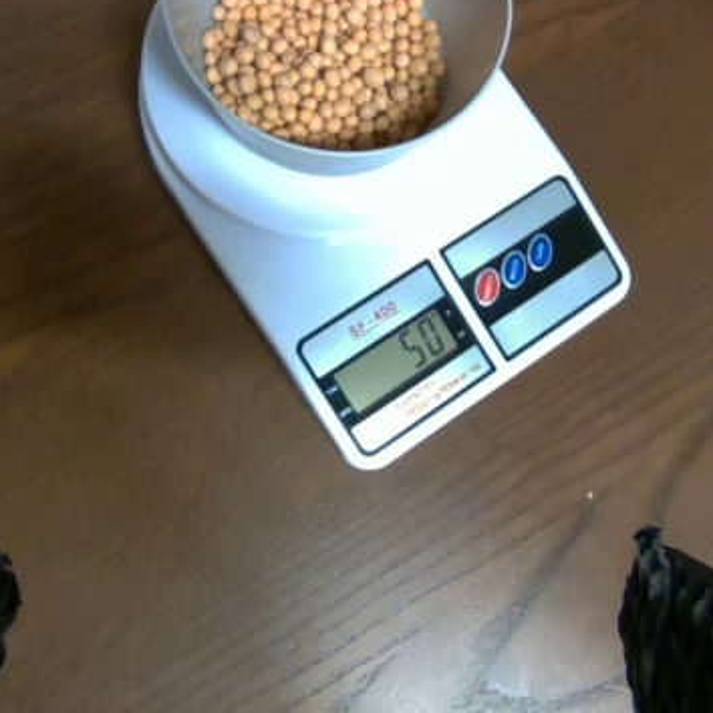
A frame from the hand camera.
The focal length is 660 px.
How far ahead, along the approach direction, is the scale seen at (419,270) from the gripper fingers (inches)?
7.5in from the fingertips.

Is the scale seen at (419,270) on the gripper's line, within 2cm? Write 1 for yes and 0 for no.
0

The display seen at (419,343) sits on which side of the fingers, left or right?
I'd say right.

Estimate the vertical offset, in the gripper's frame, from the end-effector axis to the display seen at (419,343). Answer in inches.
The gripper should go 1.7in down.

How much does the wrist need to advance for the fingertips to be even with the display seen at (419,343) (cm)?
17.5cm or so.

